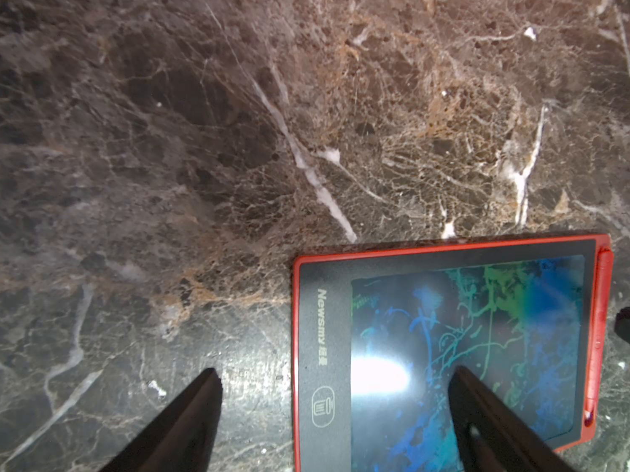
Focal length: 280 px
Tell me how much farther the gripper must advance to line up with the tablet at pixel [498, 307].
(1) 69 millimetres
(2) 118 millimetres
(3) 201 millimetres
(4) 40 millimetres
1
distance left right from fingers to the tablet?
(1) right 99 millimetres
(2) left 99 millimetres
1
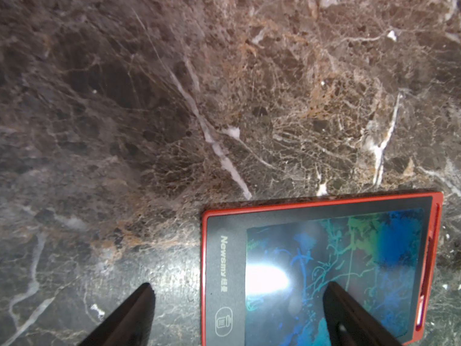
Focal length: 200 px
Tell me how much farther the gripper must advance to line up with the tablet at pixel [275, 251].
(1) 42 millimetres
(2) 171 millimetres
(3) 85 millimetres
1
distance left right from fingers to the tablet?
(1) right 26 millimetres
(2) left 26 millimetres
1
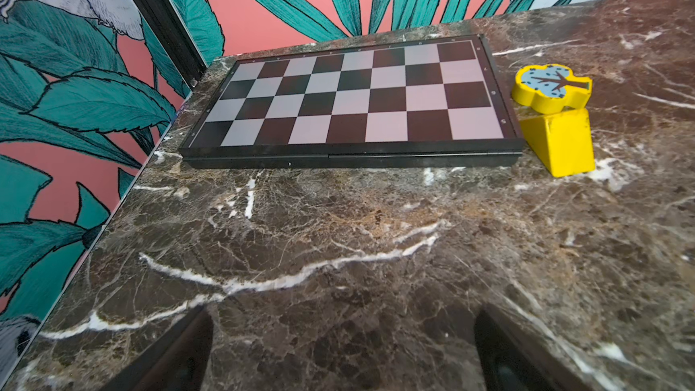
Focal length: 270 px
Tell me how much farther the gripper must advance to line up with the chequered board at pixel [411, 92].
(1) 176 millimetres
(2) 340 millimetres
1
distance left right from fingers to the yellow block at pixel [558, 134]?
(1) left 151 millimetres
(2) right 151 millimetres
2
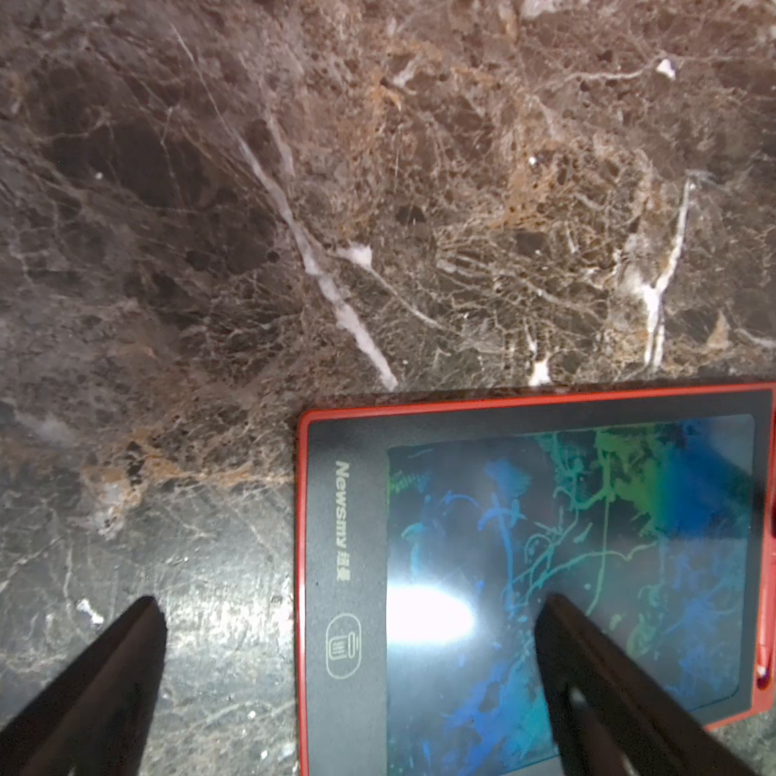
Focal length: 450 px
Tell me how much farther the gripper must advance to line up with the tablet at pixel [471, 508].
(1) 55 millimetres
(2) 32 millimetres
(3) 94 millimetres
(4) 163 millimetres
1
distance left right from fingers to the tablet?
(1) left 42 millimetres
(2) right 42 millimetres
2
